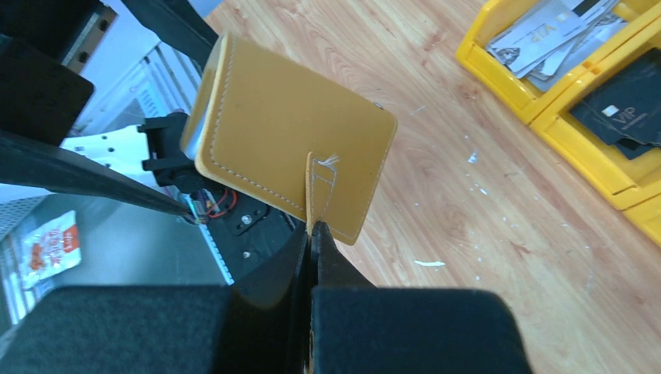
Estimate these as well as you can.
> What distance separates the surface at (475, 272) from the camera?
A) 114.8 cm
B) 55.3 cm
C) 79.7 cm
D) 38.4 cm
D
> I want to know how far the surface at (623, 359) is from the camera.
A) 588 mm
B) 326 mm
B
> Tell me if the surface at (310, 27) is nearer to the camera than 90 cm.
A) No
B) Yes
B
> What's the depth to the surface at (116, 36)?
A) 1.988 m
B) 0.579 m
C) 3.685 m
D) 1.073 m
B
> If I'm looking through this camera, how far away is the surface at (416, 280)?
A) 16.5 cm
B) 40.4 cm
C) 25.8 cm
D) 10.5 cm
B
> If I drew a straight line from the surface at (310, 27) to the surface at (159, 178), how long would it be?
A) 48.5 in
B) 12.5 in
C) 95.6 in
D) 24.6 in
B
